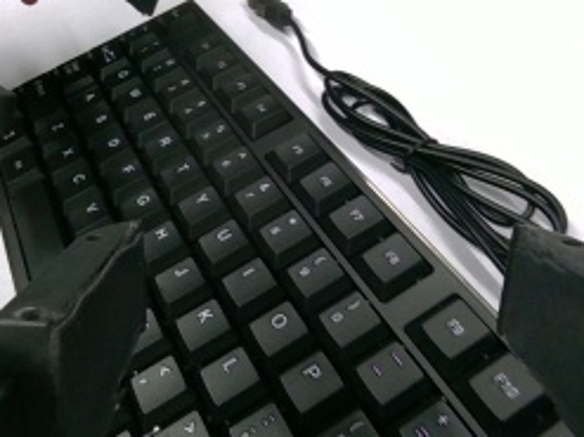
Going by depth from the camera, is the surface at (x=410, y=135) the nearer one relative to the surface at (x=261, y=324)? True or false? False.
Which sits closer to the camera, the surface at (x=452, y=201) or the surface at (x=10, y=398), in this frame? The surface at (x=10, y=398).
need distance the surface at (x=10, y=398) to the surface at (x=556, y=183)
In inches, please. I get 7.4 inches.
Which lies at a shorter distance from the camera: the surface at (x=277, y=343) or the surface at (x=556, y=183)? The surface at (x=277, y=343) sits closer.
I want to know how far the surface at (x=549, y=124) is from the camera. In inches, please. Its depth is about 8.3 inches.
